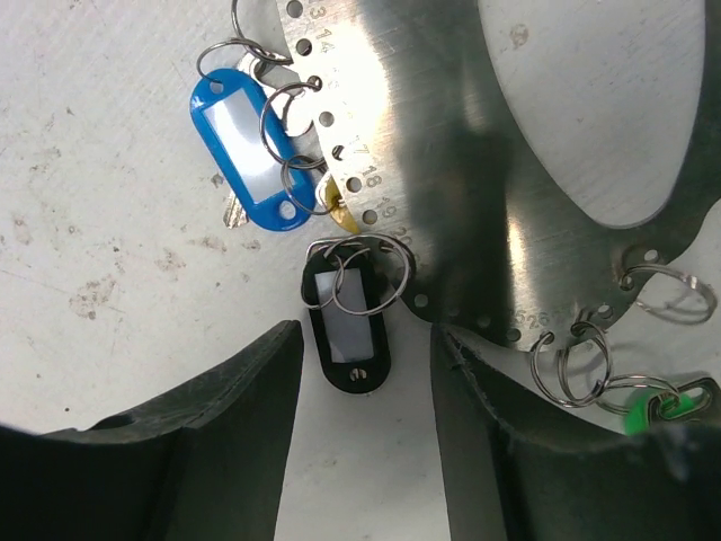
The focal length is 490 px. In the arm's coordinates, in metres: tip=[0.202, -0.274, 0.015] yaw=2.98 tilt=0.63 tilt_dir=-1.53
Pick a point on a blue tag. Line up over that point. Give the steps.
Blue tag: pixel (227, 109)
Where the gripper would land: (366, 329)
Error right in the picture ~ -0.040 m
Error up in the picture ~ 0.065 m
Picture right, in the arm's axes = (cos(yaw), sin(yaw)) = (cos(2.98), sin(2.98)) = (-0.987, 0.161)
Picture up, in the arm's axes = (-sin(yaw), cos(yaw)) = (-0.161, -0.987)
Move = error right * picture right + error up * picture up = -0.040 * (-0.987, 0.161) + 0.065 * (-0.161, -0.987) = (0.029, -0.071) m
Goal = tip + move = (0.202, -0.274) + (0.029, -0.071) = (0.231, -0.345) m
Length of the move = sqrt(0.029**2 + (-0.071)**2) = 0.077 m
Already lined up (within 0.02 m)? 0.077 >= 0.02, so no
